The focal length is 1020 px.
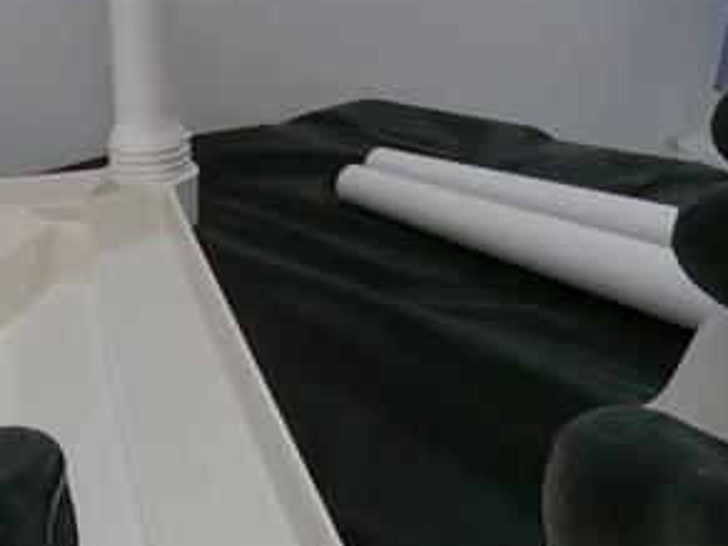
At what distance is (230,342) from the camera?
0.395m

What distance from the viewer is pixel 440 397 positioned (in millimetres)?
420

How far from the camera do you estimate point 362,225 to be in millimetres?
623

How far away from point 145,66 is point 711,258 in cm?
46.2

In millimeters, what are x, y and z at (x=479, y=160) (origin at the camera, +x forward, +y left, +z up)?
(732, -78, 76)

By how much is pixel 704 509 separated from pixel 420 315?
1.388 ft

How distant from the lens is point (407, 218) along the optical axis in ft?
2.035

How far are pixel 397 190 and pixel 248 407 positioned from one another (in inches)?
11.72

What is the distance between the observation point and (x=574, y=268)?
54.3 cm

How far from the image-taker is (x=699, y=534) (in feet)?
0.252

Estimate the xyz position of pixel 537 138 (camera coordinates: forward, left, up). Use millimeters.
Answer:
(781, -124, 96)

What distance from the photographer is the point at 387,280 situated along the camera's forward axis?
54.3cm

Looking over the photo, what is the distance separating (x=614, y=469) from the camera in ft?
0.299

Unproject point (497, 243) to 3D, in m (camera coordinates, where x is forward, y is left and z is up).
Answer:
(0.575, -0.071, 0.015)

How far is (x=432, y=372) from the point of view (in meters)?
0.443
